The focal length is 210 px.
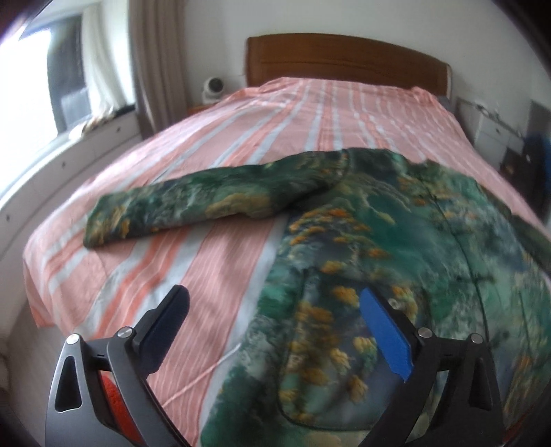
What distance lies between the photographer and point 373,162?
38.1 cm

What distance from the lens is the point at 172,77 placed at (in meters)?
1.508

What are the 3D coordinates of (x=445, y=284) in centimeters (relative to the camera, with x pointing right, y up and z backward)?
(18.9, -6.2, -16.9)

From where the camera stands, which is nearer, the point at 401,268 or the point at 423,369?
the point at 423,369

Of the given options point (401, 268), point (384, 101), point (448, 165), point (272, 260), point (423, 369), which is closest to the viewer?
point (423, 369)

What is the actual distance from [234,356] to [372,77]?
6.356 ft

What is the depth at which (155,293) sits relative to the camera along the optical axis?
0.206m

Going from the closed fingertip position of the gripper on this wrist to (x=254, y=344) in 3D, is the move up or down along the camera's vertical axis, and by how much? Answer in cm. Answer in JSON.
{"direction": "down", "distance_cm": 5.3}

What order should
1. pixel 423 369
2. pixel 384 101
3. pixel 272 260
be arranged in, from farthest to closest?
pixel 384 101 → pixel 272 260 → pixel 423 369

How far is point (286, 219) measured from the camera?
11.30 inches

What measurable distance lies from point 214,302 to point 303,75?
1.858 m

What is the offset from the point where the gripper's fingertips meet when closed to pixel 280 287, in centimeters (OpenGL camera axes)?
(0.7, -1.8, -5.3)

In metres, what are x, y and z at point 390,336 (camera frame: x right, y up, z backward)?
(0.050, -0.046, -0.071)

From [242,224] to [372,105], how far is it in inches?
51.25

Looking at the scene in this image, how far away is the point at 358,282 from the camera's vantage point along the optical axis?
18.2cm

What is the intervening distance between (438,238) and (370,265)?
13.0 centimetres

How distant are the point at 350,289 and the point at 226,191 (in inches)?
7.76

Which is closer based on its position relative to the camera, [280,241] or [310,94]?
[280,241]

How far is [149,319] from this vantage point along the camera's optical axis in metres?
0.072

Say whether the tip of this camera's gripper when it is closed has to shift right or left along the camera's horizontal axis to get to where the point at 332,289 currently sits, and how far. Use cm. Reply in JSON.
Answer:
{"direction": "right", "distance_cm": 5.3}

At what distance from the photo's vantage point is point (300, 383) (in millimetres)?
121

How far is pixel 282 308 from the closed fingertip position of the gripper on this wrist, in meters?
0.048

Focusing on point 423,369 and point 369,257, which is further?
point 369,257

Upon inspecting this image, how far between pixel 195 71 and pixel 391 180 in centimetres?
230.9

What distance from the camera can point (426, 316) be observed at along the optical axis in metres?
0.146

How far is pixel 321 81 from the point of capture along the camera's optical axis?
127.7cm

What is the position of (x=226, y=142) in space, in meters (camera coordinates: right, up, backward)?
(-0.129, 0.237, -0.542)
